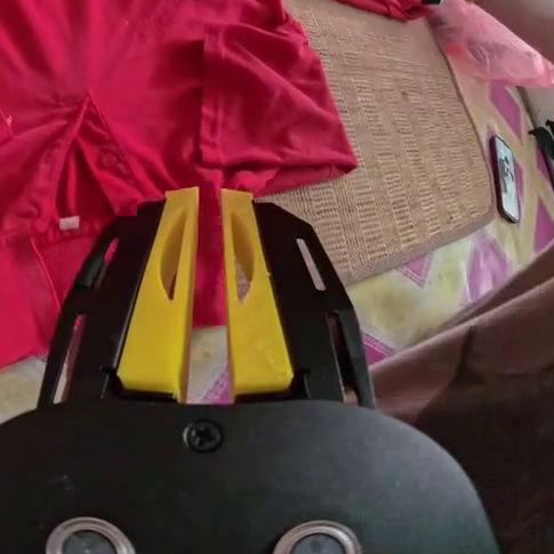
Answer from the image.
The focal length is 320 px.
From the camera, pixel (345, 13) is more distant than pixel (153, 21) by 5.6 inches.
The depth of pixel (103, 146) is 8.8 inches.
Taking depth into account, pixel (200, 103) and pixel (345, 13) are 12.5 inches apart.
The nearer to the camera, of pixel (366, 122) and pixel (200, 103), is pixel (200, 103).
